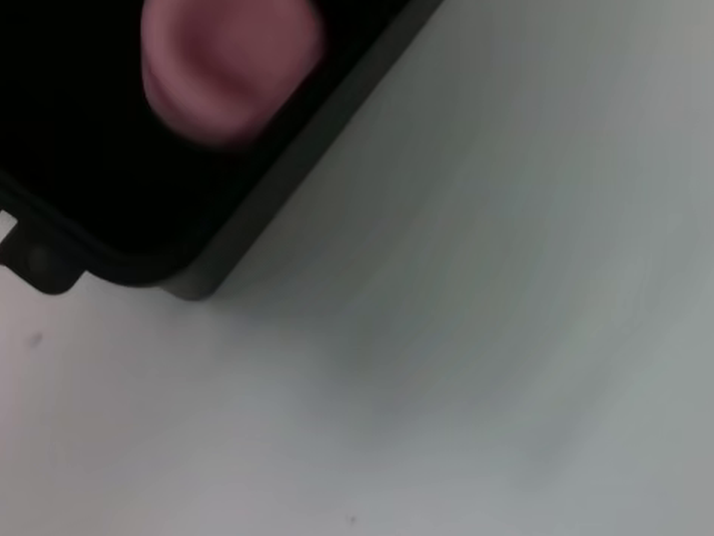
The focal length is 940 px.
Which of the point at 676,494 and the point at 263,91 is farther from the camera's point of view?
the point at 676,494

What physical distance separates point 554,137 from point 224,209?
14.8cm

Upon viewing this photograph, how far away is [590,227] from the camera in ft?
1.082

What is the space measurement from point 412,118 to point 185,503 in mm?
151

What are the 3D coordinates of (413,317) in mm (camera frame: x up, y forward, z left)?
(-17, 323, -20)

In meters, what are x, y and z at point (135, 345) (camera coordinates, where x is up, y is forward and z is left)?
(-0.026, 0.315, 0.074)

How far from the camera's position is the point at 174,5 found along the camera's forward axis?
0.285m

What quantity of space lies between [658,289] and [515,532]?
0.098 metres

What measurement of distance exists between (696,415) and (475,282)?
0.092 m

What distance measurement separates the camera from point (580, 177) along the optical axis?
1.083 feet

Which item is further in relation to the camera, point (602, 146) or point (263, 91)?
point (602, 146)

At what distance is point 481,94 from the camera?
12.91 inches

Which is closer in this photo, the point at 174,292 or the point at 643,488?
the point at 174,292

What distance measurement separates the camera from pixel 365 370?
12.63 inches

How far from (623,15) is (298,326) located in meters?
0.158

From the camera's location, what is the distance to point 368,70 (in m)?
0.271

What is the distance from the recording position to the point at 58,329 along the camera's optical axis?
0.314m

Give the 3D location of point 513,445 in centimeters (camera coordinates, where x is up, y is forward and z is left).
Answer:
(-6.2, 32.4, -5.4)

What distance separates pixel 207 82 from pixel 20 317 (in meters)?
0.102

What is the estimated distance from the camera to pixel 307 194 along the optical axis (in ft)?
1.055

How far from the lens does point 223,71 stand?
0.942 ft
